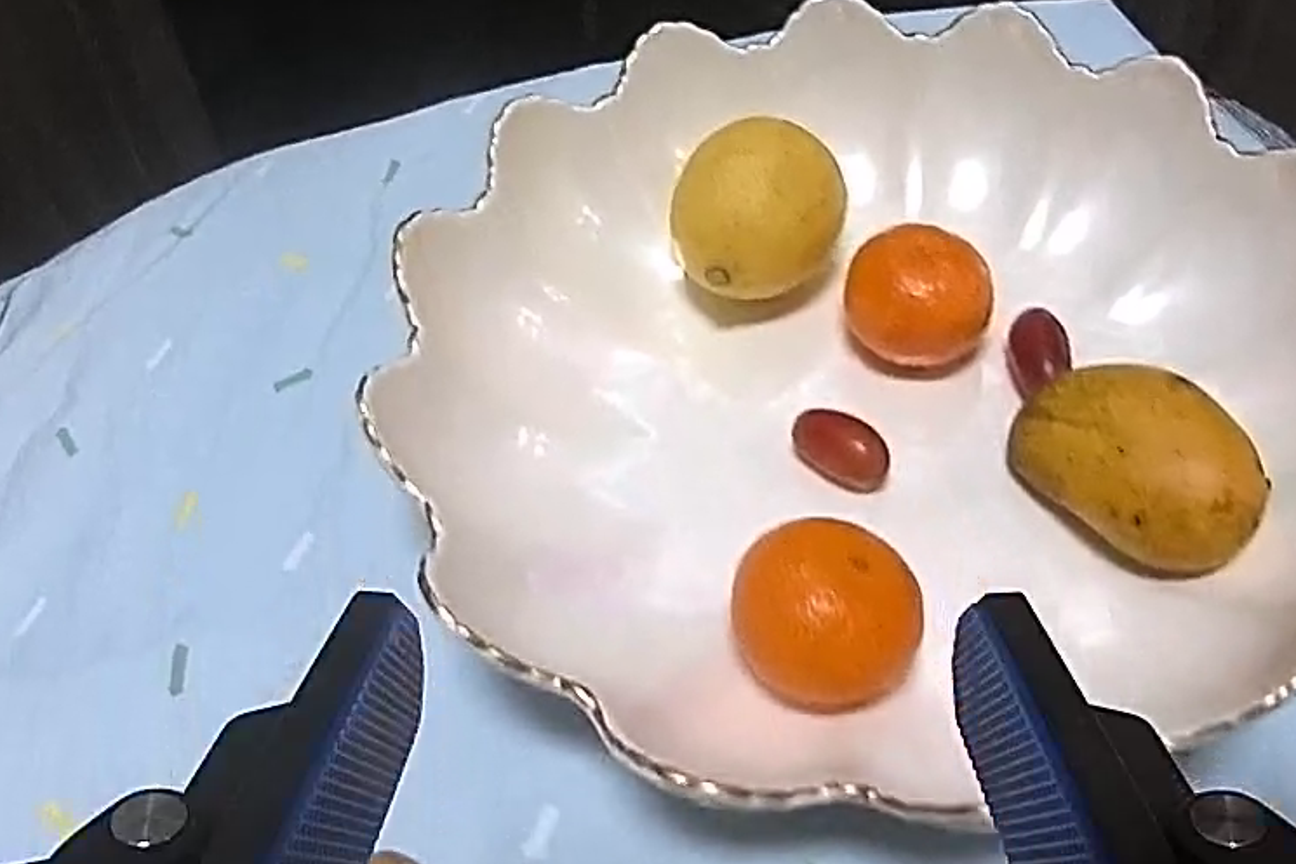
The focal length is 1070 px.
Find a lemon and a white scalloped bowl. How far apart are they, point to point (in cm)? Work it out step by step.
Lemon: pixel (755, 209), depth ~ 31.7 cm
White scalloped bowl: pixel (562, 411), depth ~ 31.3 cm
Offset across the image ~ 8.3 cm
Depth offset = 31.7 - 31.3 = 0.4 cm
Distance = sqrt(offset across the image**2 + depth offset**2) = sqrt(8.3**2 + 0.4**2) = 8.3 cm
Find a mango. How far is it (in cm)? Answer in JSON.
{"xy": [1136, 463], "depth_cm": 25.4}
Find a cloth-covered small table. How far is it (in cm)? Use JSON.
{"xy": [143, 477], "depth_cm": 32.3}
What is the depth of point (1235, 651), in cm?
21.7
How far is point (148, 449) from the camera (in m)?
0.331
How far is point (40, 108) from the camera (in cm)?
59.0
